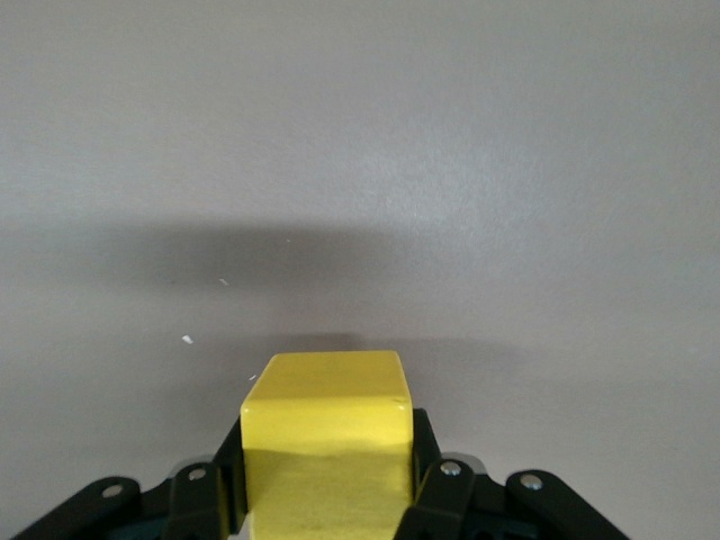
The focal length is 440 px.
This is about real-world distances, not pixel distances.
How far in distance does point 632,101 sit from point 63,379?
298mm

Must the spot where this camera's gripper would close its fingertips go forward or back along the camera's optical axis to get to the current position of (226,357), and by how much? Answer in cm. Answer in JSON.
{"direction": "forward", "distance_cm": 4.4}

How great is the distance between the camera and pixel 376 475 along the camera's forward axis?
0.125 m

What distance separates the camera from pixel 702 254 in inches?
8.11

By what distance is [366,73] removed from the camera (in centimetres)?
19.3

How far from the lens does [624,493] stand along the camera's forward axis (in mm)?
220

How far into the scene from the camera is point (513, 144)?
198 millimetres

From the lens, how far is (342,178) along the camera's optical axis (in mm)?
199

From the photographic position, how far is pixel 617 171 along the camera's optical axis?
0.201m

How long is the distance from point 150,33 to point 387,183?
12.4 cm

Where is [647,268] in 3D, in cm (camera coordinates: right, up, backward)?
(13.6, 0.2, -20.6)

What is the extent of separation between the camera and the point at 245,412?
126mm

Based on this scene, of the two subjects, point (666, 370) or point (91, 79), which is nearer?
point (91, 79)

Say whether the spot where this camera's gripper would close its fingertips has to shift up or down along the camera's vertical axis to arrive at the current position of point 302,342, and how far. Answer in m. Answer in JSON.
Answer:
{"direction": "up", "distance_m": 0.026}

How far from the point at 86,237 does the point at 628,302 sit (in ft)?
0.847

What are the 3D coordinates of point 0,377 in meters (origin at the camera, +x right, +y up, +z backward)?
(-0.174, -0.051, -0.207)

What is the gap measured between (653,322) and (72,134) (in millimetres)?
286

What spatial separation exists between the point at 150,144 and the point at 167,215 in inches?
1.28

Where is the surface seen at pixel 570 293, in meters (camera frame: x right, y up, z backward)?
(0.099, -0.010, -0.207)

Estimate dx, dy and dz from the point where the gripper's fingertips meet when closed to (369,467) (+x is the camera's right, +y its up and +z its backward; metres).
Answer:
(0.013, 0.004, 0.039)

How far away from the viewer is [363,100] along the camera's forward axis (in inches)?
7.67

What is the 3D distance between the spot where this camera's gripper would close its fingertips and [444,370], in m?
0.070

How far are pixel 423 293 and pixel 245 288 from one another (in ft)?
0.274

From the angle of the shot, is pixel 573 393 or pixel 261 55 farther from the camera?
pixel 573 393

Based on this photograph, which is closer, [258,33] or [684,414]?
[258,33]
